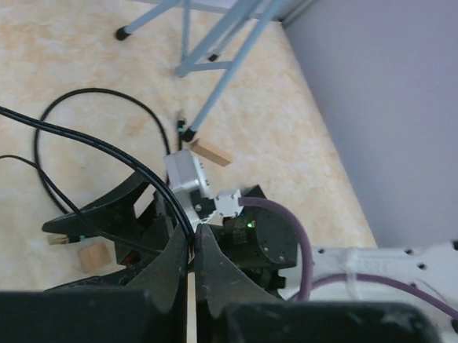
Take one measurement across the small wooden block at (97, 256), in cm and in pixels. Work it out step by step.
True size ~ 3.7 cm
Endpoints: (81, 263), (109, 252)
Apparent size = sqrt((109 - 81)**2 + (263 - 252)**2) = 30 px
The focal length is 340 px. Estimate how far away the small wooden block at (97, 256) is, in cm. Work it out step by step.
Depth = focal length * true size / apparent size = 340 * 3.7 / 30 = 41.9 cm
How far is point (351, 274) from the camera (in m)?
0.350
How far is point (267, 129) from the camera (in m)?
0.738
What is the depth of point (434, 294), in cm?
30.7
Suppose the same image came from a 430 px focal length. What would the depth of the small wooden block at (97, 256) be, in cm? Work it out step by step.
Depth = focal length * true size / apparent size = 430 * 3.7 / 30 = 53.0 cm
